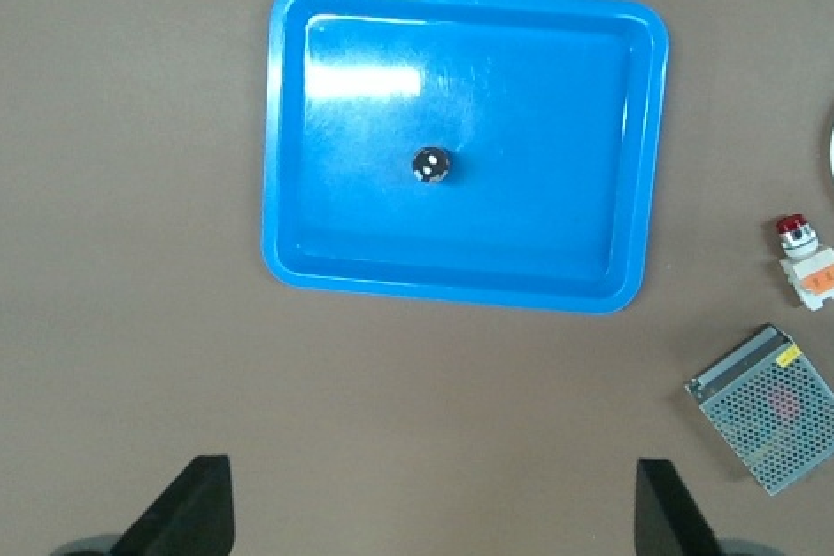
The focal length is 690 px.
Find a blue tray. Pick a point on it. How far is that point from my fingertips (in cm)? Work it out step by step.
Where the fingertips would meet: pixel (433, 497), depth ≈ 16.4 cm
Blue tray: pixel (532, 92), depth ≈ 59.8 cm
Ahead = object depth − fingertip depth = 59.8 − 16.4 = 43.4 cm
Right of the fingertips ≈ 5.9 cm
Down from the fingertips ≈ -18.8 cm
Total distance = √(ahead² + right² + down²) = √(43.4² + 5.9² + (-18.8)²) = 47.7 cm
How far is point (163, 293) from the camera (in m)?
0.636
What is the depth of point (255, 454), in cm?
65.7
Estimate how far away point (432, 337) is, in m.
0.635
